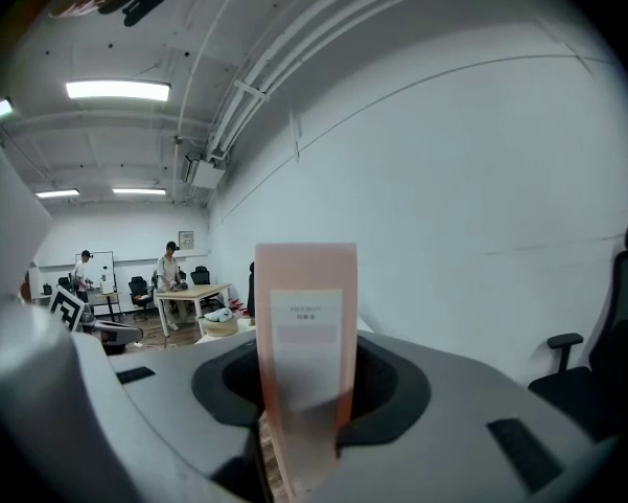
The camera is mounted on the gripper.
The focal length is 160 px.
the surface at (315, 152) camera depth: 1.2 m
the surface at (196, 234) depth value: 4.3 m
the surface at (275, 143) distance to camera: 1.7 m
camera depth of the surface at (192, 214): 4.2 m
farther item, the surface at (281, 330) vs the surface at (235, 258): The surface at (235, 258)
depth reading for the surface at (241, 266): 2.5 m
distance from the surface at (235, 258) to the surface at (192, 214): 3.0 m
